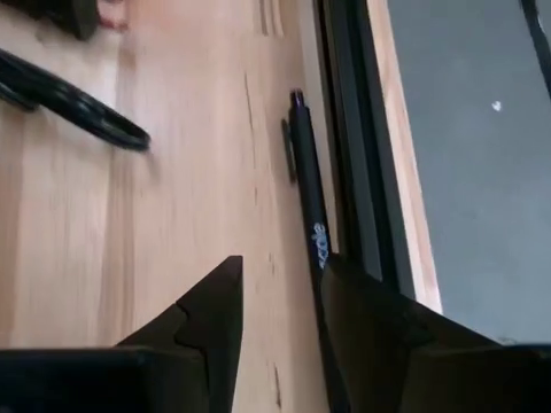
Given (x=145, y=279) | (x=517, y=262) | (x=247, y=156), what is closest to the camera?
(x=145, y=279)

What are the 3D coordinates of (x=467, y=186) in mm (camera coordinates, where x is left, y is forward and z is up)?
(-632, 1263, 66)

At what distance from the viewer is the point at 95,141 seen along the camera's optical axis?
0.150 metres

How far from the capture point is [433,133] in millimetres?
1291

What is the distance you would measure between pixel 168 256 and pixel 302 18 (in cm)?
14.0

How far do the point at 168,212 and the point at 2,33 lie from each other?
0.108 m

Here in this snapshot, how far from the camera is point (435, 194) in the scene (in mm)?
1223

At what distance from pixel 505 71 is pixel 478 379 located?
5.693 feet

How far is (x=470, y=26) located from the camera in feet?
4.887

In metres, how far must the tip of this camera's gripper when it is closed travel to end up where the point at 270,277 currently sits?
0.045

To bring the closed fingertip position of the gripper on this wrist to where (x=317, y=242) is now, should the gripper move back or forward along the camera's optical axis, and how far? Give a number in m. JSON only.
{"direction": "forward", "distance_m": 0.049}

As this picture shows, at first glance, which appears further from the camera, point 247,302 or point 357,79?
point 357,79

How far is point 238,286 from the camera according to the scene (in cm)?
8.5

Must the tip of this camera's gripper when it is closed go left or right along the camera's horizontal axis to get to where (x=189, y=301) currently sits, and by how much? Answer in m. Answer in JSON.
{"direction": "left", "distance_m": 0.021}

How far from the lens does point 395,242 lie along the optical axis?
0.489 ft

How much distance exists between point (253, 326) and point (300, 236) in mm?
42

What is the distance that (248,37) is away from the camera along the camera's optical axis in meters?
0.183

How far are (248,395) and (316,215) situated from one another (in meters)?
0.076

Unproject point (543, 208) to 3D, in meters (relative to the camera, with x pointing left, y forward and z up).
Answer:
(-0.910, 1.313, -0.006)

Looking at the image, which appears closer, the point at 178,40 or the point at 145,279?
the point at 145,279

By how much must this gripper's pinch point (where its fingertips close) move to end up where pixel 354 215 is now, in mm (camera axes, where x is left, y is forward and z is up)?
(-28, 43, 15)

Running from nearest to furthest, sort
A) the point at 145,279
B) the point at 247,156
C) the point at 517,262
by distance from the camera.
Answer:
the point at 145,279, the point at 247,156, the point at 517,262

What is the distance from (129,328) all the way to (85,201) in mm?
53

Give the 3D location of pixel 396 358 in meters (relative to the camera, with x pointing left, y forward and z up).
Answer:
(-0.021, 0.065, -0.026)

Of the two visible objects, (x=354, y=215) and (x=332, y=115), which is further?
(x=332, y=115)

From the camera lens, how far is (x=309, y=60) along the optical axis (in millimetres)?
189

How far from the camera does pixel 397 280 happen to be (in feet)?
0.475
